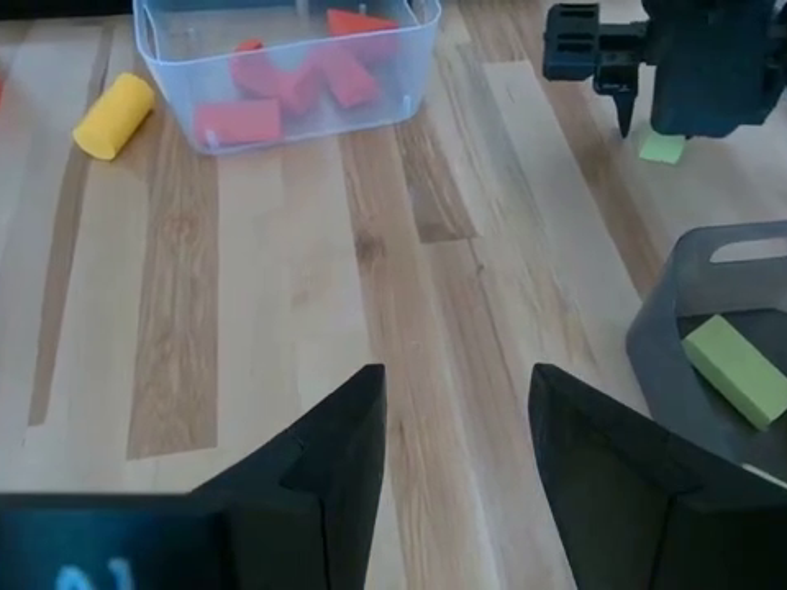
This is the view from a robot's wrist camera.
1. How wide should I open the fingers to get around the light green block located at (732, 363) (centimetres)?
3.2
2. What's the z-distance of the small green block located at (661, 148) from the camera (centimetres)?
40.3
3. Out of the yellow cylinder and the light green block located at (732, 363), which is closer in?
light green block
4. How long is the yellow cylinder please (centimetres)?
6.9
